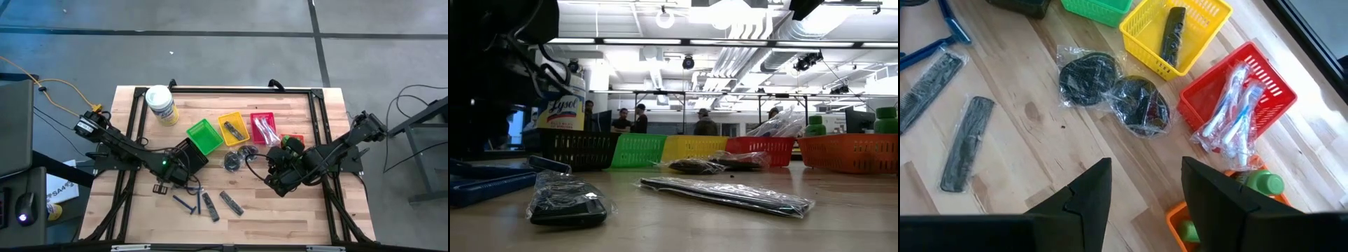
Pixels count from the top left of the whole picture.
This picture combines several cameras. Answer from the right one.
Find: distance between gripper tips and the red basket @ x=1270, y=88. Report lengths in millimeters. 330 millimeters.
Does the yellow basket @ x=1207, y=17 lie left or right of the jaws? Right.
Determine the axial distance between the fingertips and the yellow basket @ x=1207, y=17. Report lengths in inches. 12.7 inches.
